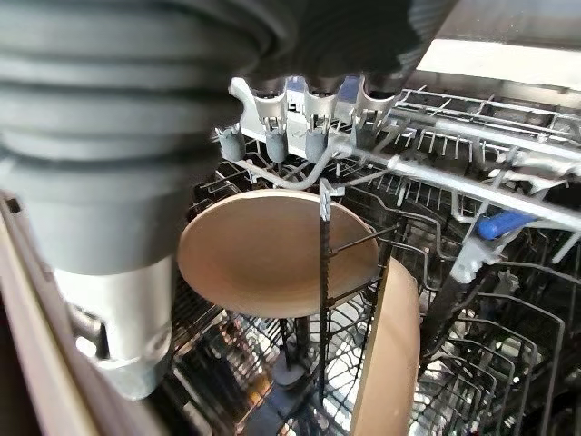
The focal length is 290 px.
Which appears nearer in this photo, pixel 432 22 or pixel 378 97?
pixel 432 22

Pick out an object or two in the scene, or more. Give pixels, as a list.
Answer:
- round tan plate (271, 254)

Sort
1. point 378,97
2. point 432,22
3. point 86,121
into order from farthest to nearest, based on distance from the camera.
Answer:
point 378,97 → point 432,22 → point 86,121

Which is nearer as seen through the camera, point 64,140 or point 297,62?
point 64,140

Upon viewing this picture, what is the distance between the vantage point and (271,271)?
348 mm

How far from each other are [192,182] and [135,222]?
1.4cm

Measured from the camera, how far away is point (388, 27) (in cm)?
6.5

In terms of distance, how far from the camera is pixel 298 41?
0.063 metres

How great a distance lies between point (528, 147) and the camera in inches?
5.53

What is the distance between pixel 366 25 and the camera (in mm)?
63

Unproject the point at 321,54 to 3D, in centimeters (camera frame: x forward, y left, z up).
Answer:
(7.1, -1.1, 4.3)

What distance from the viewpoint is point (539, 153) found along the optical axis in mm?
136

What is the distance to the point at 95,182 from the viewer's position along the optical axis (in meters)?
0.051

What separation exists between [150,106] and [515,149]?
0.174m

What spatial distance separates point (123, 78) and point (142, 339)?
66 millimetres

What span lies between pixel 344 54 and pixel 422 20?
0.059 ft

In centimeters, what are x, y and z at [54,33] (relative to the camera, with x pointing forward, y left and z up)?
(3.7, 2.9, 2.6)

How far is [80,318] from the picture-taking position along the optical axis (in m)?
0.072
